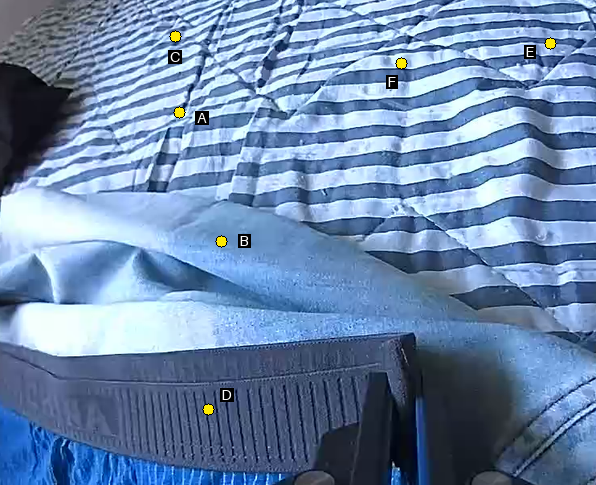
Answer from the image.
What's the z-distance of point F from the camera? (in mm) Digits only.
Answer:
288
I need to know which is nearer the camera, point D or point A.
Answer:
point D
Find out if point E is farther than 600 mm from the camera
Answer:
nope
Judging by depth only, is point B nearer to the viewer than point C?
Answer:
yep
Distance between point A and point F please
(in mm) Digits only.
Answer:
168
